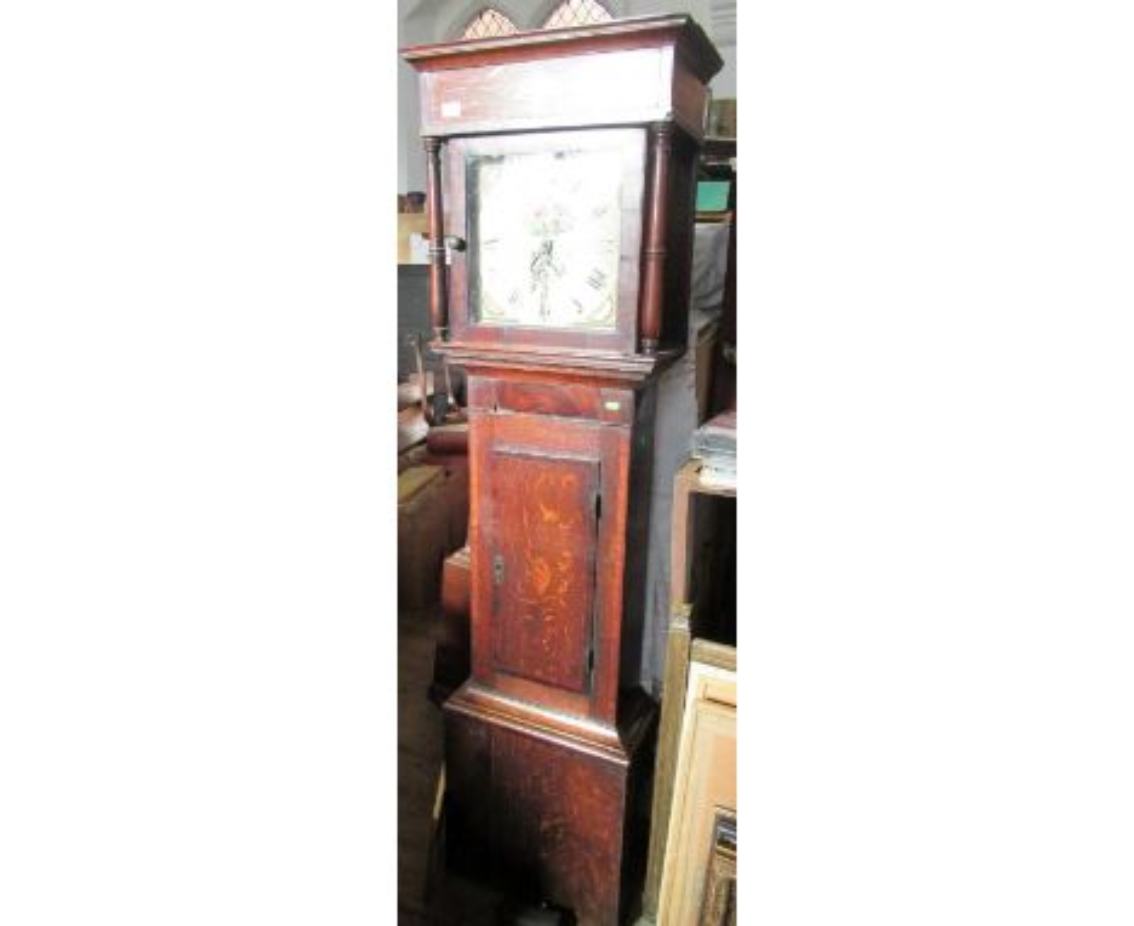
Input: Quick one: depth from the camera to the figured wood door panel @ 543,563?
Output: 1.97 m.
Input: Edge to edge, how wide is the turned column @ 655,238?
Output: 0.03 m.
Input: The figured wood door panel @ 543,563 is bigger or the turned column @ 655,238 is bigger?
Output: The figured wood door panel.
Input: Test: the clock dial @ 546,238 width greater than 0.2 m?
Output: Yes.
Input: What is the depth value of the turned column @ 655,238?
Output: 1.70 m.
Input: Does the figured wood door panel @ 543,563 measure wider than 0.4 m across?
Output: No.
